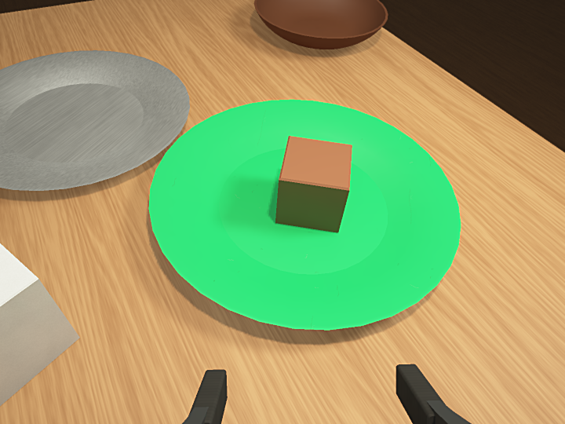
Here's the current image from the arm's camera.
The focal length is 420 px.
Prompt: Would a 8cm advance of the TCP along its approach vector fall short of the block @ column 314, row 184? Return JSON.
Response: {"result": true}

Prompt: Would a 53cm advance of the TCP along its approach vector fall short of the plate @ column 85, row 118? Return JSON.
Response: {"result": false}

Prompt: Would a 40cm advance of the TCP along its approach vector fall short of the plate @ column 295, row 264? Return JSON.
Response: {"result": false}

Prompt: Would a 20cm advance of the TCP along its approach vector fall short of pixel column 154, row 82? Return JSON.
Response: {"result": true}

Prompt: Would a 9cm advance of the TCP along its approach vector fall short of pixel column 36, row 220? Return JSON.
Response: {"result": true}

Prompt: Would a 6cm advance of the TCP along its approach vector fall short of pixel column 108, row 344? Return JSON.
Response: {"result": true}

